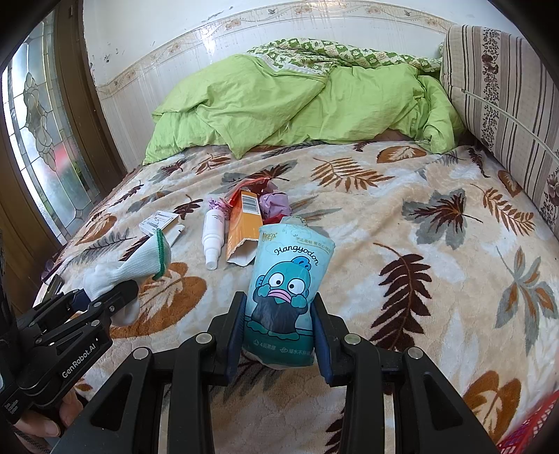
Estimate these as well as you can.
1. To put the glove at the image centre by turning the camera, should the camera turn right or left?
left
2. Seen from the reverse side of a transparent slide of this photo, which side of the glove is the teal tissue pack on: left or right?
left
